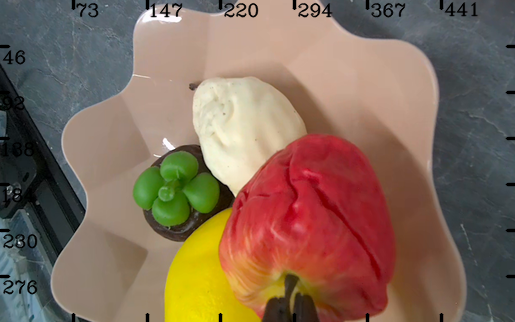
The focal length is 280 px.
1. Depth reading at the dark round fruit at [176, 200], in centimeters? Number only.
17.4
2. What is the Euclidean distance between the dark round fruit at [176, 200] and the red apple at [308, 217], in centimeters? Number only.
10.4
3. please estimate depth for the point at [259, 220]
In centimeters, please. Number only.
9.9
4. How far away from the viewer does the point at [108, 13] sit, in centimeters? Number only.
31.8
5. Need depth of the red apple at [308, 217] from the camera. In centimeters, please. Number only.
9.1
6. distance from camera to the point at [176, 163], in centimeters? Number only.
17.8
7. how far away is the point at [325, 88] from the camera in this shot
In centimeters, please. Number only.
17.9
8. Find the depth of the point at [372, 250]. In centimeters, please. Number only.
9.2
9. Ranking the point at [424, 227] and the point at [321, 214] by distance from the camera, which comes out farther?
point at [424, 227]
